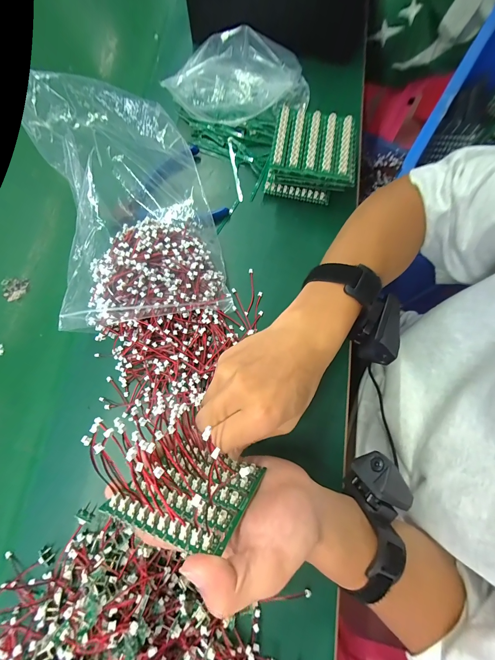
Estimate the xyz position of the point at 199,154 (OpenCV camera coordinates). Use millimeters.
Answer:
(-63, -230, 364)

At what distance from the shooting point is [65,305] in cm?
26.8

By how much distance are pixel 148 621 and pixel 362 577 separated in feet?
0.544

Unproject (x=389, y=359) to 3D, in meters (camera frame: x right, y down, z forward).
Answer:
(0.127, 0.026, 0.247)

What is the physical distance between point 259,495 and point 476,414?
8.45 inches

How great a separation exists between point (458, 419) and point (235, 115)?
0.443 metres

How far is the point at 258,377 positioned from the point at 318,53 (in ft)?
2.330

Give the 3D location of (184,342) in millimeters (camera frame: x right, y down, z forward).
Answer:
(-63, 13, 278)

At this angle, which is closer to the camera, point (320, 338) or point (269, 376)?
point (269, 376)

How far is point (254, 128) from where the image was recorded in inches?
14.28

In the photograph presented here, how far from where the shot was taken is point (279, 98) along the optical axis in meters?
0.360

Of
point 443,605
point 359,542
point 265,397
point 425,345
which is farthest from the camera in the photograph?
point 425,345

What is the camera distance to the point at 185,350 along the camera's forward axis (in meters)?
0.278

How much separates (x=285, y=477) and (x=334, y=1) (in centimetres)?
63.8

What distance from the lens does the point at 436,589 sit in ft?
0.776

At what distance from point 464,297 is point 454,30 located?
3.533ft

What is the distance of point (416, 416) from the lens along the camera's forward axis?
34.9cm

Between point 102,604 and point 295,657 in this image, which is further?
point 295,657

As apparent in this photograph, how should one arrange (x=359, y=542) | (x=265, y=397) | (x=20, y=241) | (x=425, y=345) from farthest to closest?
(x=20, y=241) → (x=425, y=345) → (x=359, y=542) → (x=265, y=397)

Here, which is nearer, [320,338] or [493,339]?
[320,338]

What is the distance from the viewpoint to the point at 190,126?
0.375 metres

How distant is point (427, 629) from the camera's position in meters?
0.223

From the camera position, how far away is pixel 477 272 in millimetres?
273
